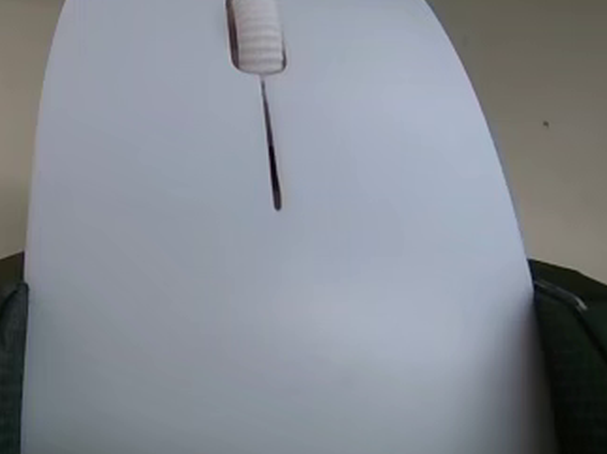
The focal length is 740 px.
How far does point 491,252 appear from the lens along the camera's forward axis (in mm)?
85

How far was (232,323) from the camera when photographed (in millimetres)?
75

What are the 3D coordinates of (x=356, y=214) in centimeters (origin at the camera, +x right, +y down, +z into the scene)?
(0.5, -0.1, 8.2)

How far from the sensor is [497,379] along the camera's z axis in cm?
7.9

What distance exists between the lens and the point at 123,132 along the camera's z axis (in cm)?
8.4

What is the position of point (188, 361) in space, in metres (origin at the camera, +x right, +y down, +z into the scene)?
(-0.011, 0.013, 0.073)

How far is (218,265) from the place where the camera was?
77mm

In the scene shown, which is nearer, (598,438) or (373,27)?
(598,438)

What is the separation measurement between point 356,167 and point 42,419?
0.142 feet

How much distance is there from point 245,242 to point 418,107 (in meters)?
0.030

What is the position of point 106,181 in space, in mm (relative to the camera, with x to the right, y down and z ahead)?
(-22, -5, 80)

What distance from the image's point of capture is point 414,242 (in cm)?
8.3

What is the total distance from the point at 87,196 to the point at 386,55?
0.143ft

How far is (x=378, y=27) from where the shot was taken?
0.334ft

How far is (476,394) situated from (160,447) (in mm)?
32

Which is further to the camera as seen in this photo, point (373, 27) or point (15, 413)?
point (373, 27)

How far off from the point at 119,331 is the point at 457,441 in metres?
0.035

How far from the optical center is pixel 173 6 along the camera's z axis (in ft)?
0.327

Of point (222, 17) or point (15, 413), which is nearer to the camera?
point (15, 413)

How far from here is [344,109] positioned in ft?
0.296
